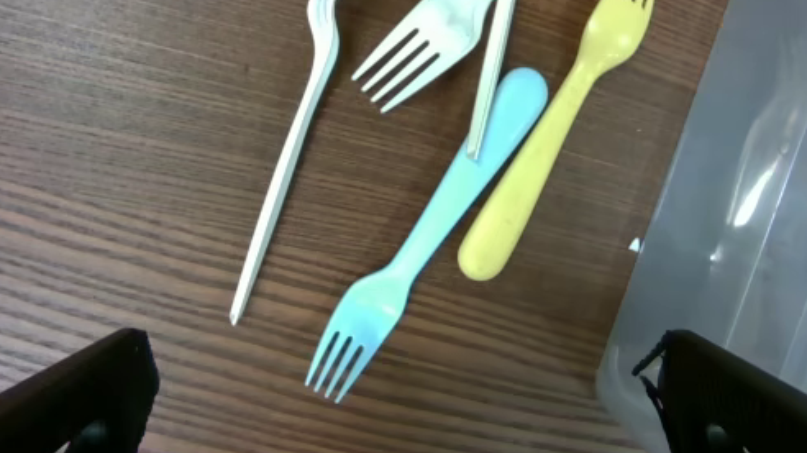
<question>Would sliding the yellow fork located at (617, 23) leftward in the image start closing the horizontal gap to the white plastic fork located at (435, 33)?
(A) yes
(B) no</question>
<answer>A</answer>
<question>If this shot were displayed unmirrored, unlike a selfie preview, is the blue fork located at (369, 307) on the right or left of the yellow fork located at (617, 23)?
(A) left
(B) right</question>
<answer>A</answer>
